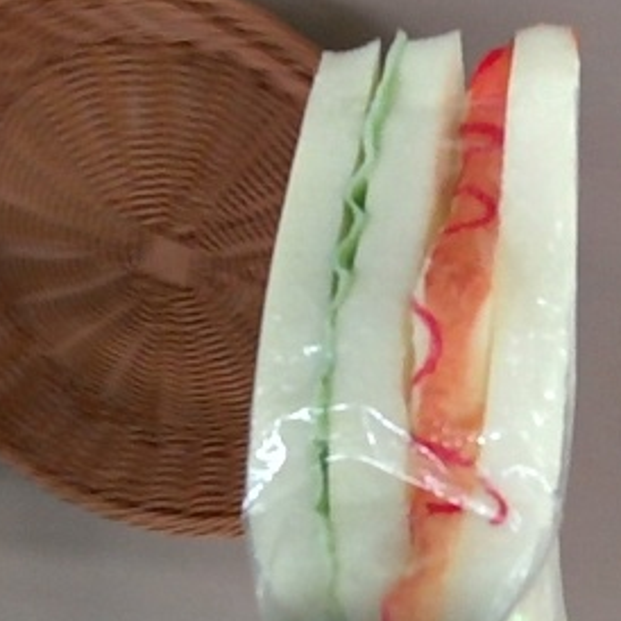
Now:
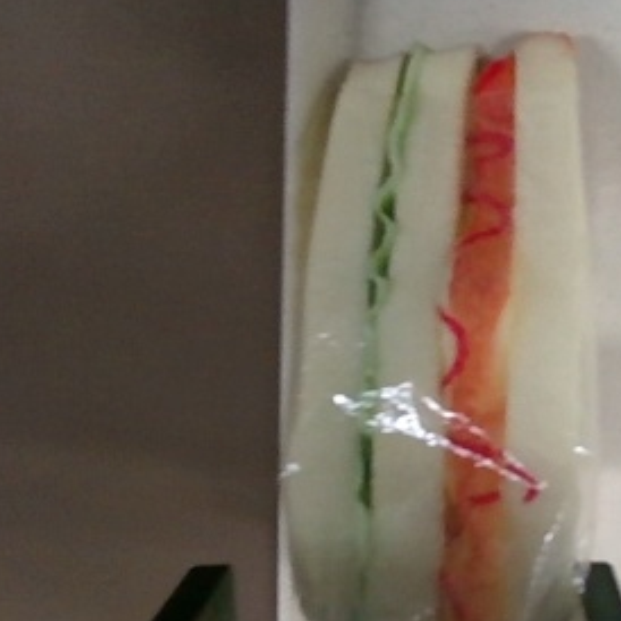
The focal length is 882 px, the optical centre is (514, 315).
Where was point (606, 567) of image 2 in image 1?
on the gripper
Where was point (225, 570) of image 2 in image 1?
on the gripper
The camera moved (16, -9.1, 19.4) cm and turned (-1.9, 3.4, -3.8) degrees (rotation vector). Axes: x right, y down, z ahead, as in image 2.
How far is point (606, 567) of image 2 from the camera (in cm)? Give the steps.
Match in image 1: it moves with the camera, so can't triangulate
Depth by eye ~ 15.0 cm
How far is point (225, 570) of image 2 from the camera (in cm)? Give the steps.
Match in image 1: it moves with the camera, so can't triangulate
Depth by eye ~ 14.8 cm
